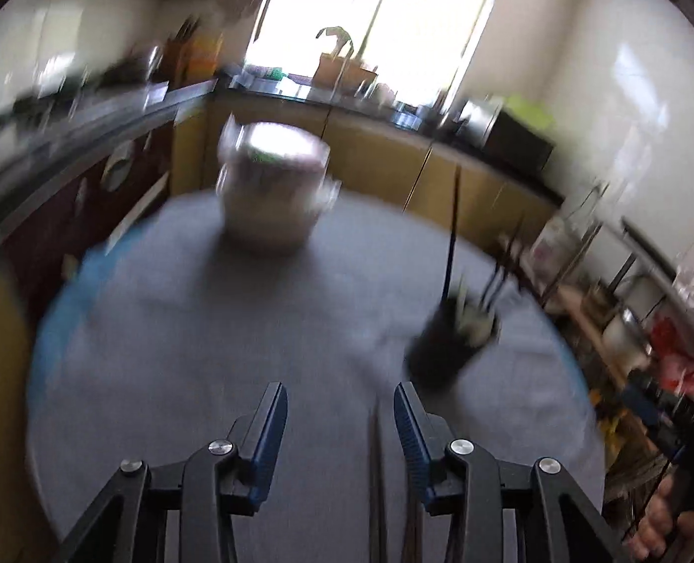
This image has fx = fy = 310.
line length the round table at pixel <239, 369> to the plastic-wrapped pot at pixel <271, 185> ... 0.23 metres.
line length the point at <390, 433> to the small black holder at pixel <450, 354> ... 0.10 metres.
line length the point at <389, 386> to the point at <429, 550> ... 0.19 metres.
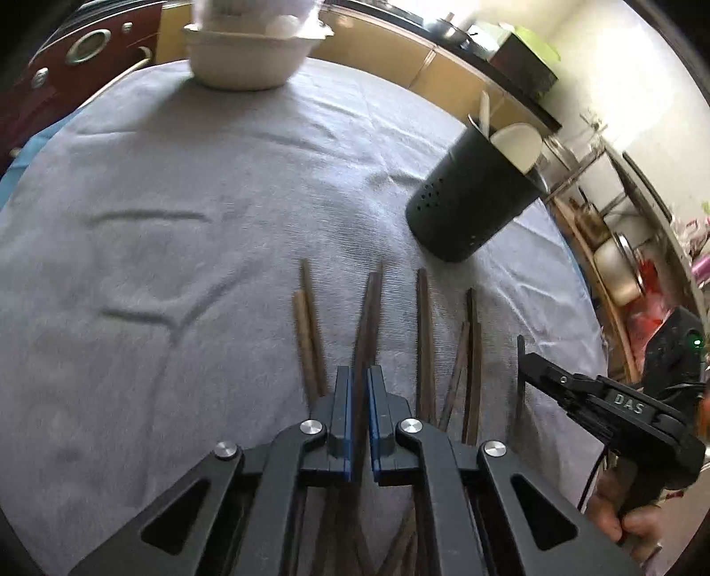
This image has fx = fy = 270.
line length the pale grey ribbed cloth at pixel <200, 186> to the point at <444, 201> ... 0.17 metres.
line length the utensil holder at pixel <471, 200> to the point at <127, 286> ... 0.22 metres.
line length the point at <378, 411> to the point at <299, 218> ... 0.14 metres.
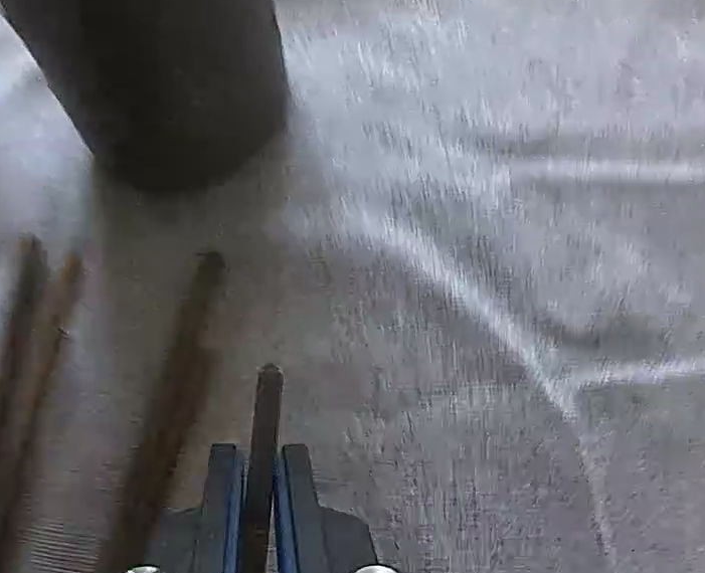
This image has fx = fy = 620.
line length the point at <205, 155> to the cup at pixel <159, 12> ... 0.06 metres.
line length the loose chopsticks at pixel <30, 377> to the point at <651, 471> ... 0.18 metres.
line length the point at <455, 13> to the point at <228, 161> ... 0.11 metres.
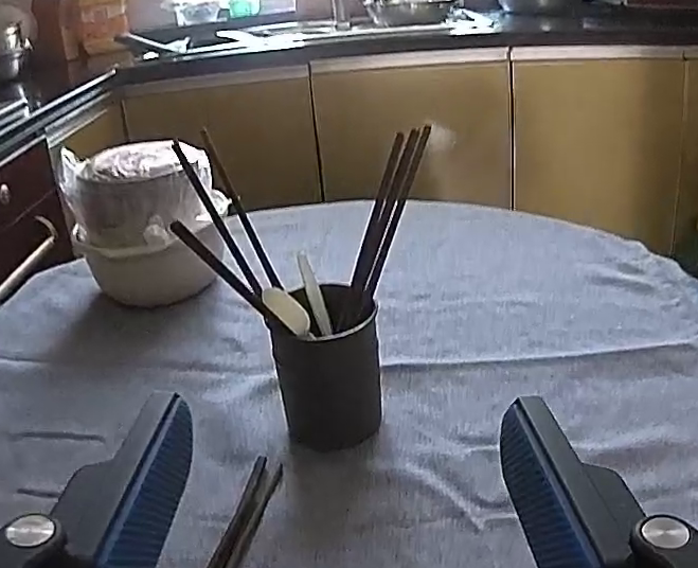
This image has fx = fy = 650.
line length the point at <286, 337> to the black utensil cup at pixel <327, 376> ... 0.04 metres.
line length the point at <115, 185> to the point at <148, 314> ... 0.14 metres.
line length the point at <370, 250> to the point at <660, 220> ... 1.20 metres.
